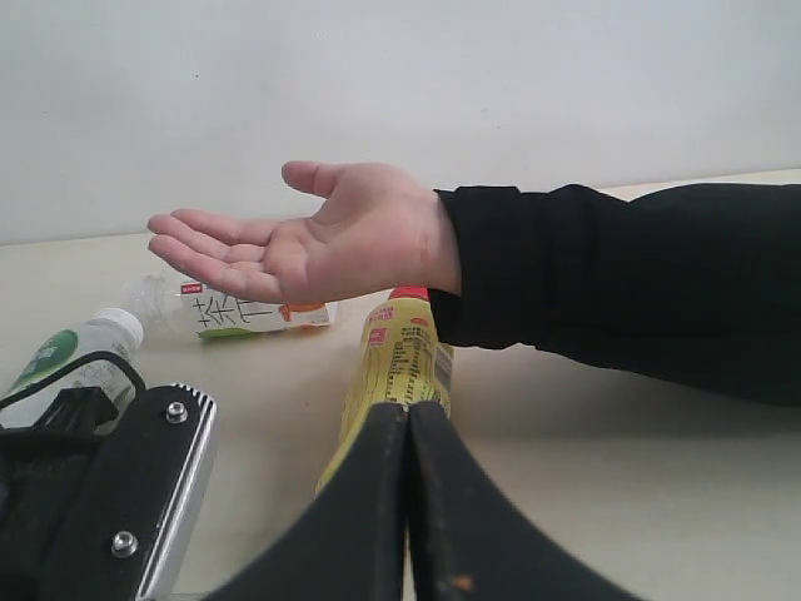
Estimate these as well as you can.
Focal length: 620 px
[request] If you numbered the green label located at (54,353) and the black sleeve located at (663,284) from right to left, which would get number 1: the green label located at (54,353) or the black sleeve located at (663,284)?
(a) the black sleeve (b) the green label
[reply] a
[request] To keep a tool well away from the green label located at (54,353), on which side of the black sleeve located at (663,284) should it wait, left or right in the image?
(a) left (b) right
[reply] b
